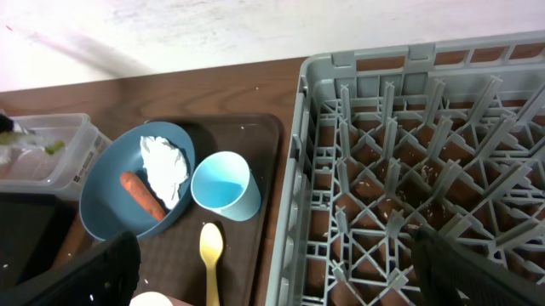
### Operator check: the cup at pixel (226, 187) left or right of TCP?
My answer: left.

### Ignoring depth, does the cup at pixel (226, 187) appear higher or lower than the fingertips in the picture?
In the picture, the cup at pixel (226, 187) appears higher than the fingertips.

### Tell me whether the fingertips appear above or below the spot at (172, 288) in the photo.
The fingertips appear above the spot at (172, 288) in the photo.

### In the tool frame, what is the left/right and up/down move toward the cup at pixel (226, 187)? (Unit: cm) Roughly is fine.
The sideways and vertical offset from the gripper's axis to the cup at pixel (226, 187) is 6 centimeters left and 14 centimeters down.

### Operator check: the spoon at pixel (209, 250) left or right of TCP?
My answer: left.

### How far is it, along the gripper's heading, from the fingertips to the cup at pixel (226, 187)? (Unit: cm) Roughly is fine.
The cup at pixel (226, 187) is 26 centimeters ahead.

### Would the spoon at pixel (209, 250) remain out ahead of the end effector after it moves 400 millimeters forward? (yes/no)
No.

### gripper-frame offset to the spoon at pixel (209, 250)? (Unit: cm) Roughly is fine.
Move 8 centimeters left, 21 centimeters down and 21 centimeters forward.

